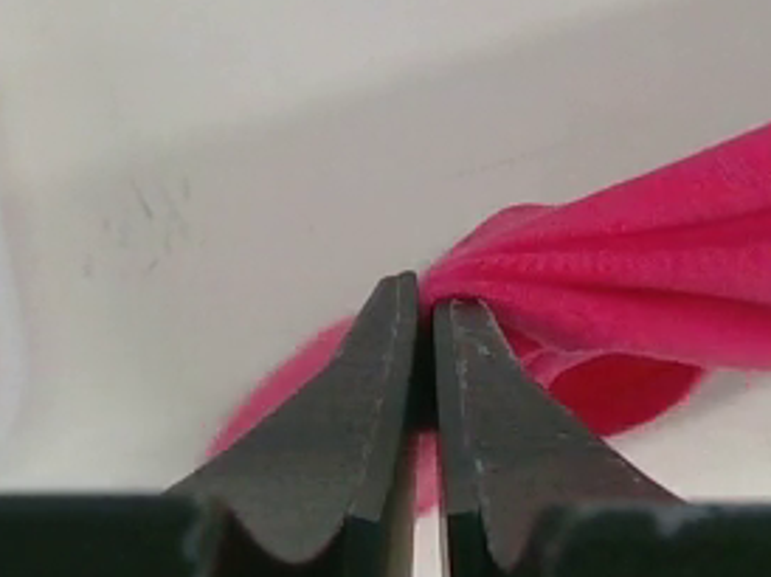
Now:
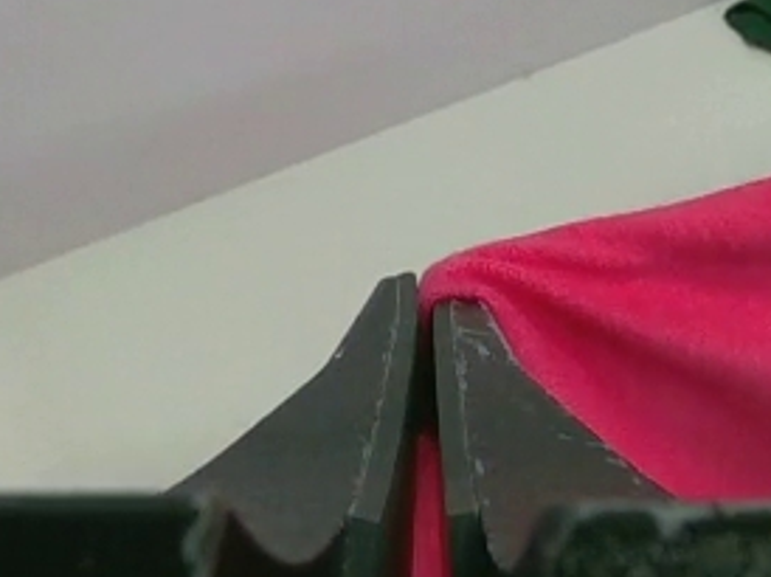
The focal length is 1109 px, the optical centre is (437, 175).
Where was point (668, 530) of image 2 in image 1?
on the gripper
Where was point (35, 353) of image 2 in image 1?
out of view
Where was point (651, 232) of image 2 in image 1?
moved
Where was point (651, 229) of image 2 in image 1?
moved
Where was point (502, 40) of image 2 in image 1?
out of view
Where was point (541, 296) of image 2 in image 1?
moved
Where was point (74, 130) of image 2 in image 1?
out of view
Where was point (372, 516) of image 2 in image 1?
on the gripper
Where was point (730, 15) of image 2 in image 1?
out of view
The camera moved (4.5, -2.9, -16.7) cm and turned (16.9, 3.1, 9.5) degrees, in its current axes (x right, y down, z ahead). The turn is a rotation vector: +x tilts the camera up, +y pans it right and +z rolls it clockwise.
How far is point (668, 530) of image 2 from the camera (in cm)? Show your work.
Match in image 1: it moves with the camera, so can't triangulate
Depth ~ 3.2 cm
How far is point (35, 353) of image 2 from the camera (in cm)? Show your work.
Match in image 1: out of view, so can't triangulate
Depth ~ 73.2 cm
